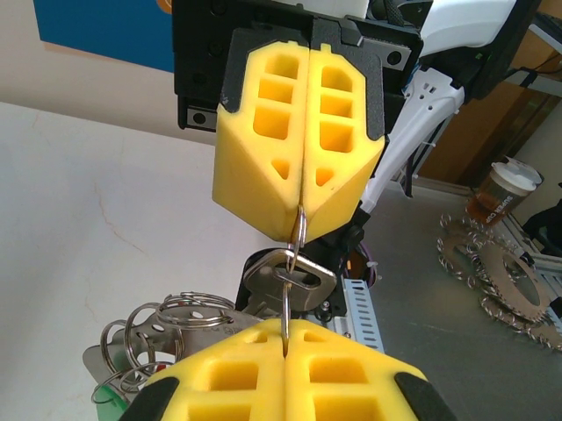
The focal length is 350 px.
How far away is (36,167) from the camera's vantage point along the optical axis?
0.566 m

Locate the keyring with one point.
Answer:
[287,303]

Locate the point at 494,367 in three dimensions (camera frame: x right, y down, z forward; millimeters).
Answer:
(316, 234, 505)

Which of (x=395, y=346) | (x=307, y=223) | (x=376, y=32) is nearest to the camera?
(x=307, y=223)

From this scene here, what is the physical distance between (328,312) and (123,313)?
27.3cm

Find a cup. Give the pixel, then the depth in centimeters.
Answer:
(505, 180), 72.1 centimeters

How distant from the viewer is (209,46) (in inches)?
5.28

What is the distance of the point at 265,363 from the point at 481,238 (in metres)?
0.791

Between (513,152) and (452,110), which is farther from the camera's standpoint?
(513,152)

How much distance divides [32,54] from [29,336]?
1.774ft

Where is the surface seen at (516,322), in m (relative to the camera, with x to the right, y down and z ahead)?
(0.397, 0.190, 0.577)

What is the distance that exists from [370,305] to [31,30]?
758 millimetres

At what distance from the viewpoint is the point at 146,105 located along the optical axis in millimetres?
710

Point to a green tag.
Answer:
[110,399]

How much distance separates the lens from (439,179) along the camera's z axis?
1126mm

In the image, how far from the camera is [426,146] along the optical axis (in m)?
0.764

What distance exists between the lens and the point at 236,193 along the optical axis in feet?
0.331

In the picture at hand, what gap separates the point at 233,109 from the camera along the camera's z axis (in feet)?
0.317

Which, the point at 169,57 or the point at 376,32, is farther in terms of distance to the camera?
the point at 169,57

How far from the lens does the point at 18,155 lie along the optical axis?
576mm

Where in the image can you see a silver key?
[299,276]
